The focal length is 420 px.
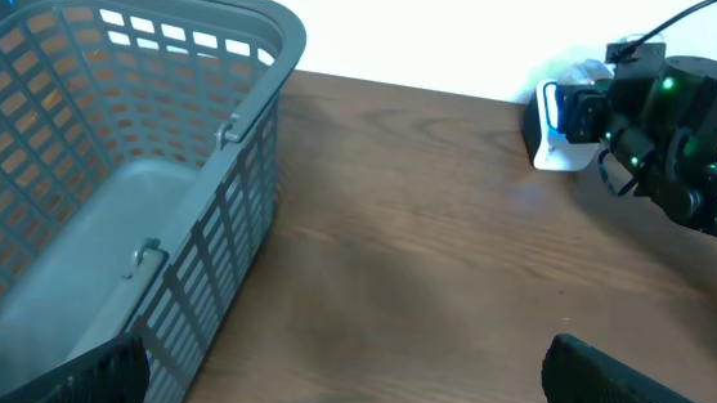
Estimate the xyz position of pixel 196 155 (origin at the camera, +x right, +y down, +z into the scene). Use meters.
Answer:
(-0.214, -0.061, 0.543)

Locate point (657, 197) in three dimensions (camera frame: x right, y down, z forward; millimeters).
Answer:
(301, -4, 431)

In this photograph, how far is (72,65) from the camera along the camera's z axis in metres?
0.45

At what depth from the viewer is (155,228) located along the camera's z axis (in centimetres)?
53.1

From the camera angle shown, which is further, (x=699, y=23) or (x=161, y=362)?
(x=699, y=23)

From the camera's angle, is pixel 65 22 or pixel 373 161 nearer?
pixel 65 22

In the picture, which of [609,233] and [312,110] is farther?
[312,110]

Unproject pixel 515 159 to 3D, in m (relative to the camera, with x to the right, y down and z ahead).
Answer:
(0.250, -0.068, 0.678)

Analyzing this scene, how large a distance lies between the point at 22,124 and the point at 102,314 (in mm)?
339

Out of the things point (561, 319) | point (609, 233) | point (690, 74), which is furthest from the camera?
point (609, 233)

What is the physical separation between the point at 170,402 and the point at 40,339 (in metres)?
0.19

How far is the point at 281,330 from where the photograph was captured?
47.9 cm

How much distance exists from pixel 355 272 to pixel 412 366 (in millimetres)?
131

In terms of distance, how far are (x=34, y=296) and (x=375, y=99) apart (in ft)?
1.86

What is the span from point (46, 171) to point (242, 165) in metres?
0.29

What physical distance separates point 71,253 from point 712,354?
2.593 feet

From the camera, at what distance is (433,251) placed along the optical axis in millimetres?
561

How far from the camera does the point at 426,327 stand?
19.60 inches

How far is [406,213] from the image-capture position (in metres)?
0.60

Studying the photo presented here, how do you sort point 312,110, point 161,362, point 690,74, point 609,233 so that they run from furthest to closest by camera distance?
1. point 312,110
2. point 609,233
3. point 690,74
4. point 161,362

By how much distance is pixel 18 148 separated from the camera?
417mm

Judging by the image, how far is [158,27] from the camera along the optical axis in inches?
16.32

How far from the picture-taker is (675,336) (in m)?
0.52
